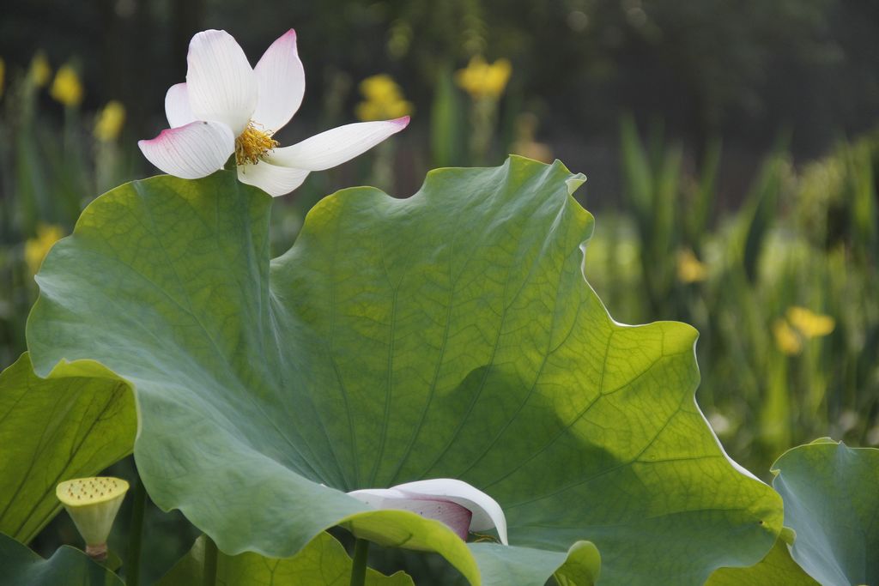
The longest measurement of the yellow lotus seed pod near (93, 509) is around 1.8 inches.
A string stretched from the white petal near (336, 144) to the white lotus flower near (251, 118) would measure 2.3 inches.
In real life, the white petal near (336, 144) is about 3.7 inches long.
